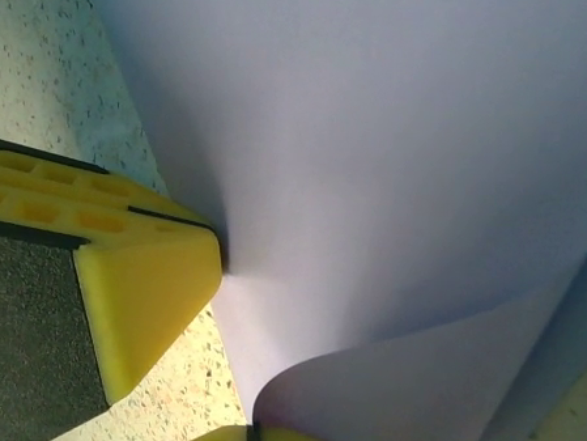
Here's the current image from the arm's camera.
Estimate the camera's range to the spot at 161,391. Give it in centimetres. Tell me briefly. Estimated at 16.7 cm.
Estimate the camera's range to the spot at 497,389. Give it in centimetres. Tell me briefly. Estimated at 8.0 cm.
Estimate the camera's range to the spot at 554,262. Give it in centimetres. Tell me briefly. Estimated at 7.1 cm.
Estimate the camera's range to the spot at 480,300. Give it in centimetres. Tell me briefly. Estimated at 8.0 cm.
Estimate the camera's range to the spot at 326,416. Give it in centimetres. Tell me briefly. Estimated at 8.6 cm.
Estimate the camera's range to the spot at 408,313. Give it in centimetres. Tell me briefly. Estimated at 9.0 cm.
